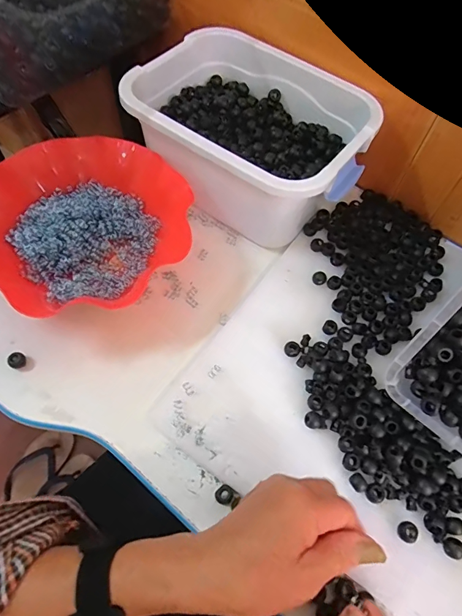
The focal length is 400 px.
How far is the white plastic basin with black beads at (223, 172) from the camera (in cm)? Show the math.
Edge pixels: (132, 68), (312, 216)
Actual size: about 27.2 cm
Apparent size = sqrt((312 - 132)^2 + (216 - 68)^2) = 233 px
Distance = focal length * actual size / apparent size = 400 * 27.2 / 233 = 46.7 cm
